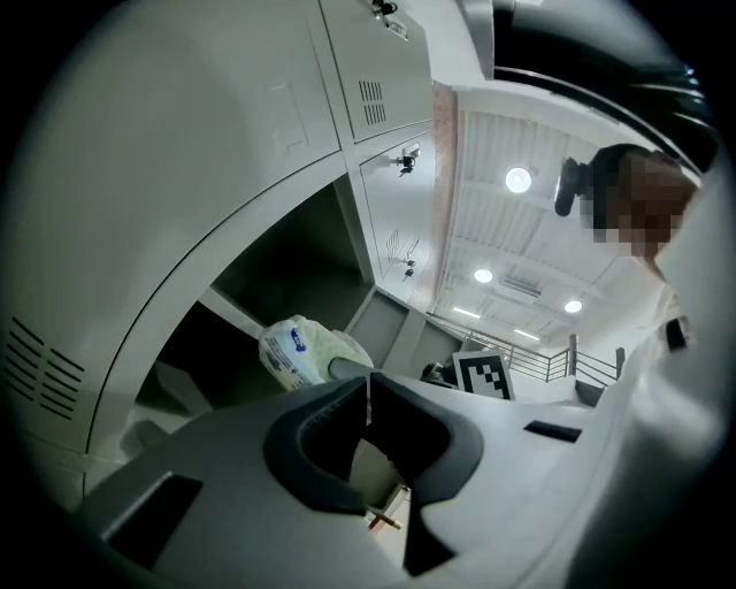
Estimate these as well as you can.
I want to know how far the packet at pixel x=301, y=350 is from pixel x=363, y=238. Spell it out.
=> twenty-one centimetres
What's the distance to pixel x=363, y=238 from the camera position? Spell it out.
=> thirty centimetres
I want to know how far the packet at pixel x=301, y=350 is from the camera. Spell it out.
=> seventeen centimetres
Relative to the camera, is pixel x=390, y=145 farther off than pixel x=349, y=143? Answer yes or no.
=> yes
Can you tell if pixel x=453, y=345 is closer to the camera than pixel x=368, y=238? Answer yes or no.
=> no
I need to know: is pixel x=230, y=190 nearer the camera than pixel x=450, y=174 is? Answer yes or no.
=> yes
